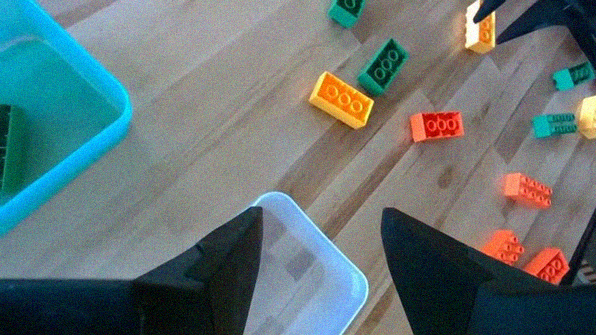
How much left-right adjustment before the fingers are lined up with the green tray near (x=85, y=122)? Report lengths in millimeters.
196 left

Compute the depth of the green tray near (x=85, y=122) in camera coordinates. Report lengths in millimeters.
258

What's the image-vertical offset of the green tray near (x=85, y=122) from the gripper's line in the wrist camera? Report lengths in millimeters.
6 up

